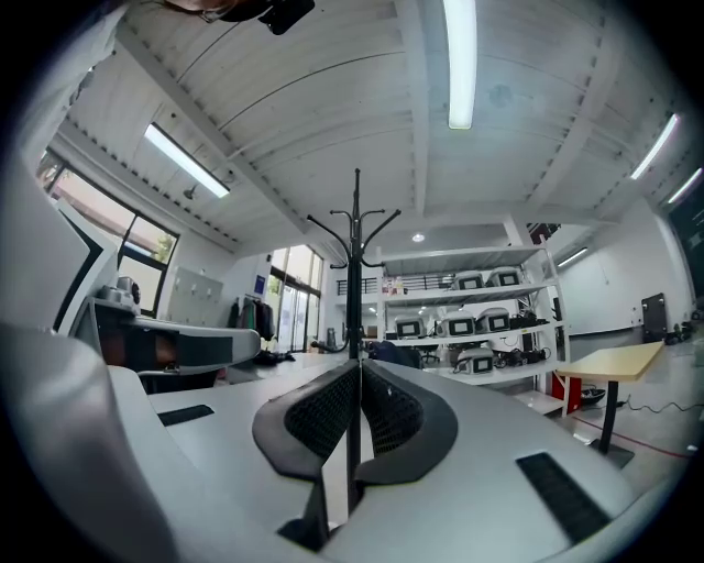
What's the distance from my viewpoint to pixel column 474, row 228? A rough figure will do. About 4.5 m.
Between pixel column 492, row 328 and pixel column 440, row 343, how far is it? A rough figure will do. Roughly 0.6 m in a straight line.
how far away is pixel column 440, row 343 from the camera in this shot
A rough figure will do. Looks like 1.3 m.
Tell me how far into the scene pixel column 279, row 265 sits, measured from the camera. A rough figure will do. 4.8 m from the camera.
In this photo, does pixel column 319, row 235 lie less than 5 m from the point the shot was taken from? yes
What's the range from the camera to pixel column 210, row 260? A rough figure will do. The camera is 2.6 m from pixel column 210, row 260.
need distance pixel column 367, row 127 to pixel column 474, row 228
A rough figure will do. Estimated: 4.8 m.
